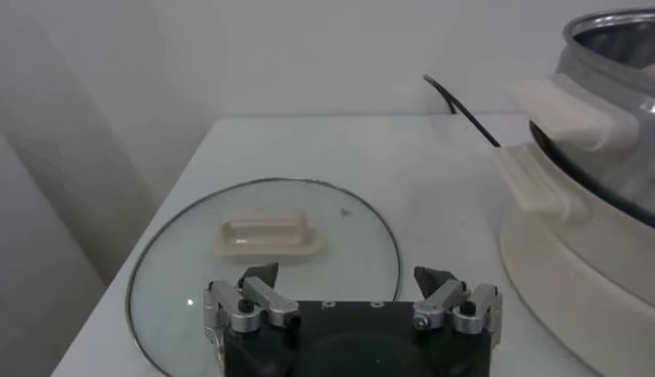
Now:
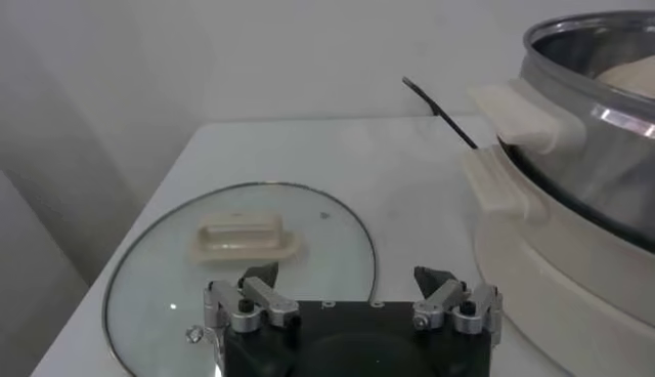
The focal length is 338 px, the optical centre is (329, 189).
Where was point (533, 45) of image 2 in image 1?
[575, 38]
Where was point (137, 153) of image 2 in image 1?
[154, 147]
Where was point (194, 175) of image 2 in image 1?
[213, 170]
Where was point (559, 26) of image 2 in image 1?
[599, 20]
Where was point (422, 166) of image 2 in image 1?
[443, 165]
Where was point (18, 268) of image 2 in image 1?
[38, 260]
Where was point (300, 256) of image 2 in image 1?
[322, 253]
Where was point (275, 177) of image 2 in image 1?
[295, 173]
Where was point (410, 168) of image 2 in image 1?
[431, 167]
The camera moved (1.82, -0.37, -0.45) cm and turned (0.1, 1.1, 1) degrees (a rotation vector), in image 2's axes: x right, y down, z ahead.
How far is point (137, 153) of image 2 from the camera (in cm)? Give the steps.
In image 1: (154, 147)
Lens distortion: small
Without the rotation = (154, 147) rotated by (-0.1, -1.1, -1) degrees = (145, 150)
Parallax in x = 145 − 137 = 8 px, too small to triangulate
Depth by eye ≈ 66.0 cm
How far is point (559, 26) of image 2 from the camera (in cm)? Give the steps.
In image 1: (599, 20)
Lens distortion: small
Without the rotation = (599, 20) rotated by (-0.1, -1.1, -1) degrees = (585, 19)
Parallax in x = 585 − 559 = 26 px
Pixels from centre = 585 − 329 = 256 px
Depth = (focal length × move right − pixels from centre × move ahead) ÷ parallax = (338 × 1.82 − 256 × (-0.45)) ÷ 26 = (615.16 − (-115.2)) ÷ 26 = 730.36 ÷ 26 = 28.1 cm
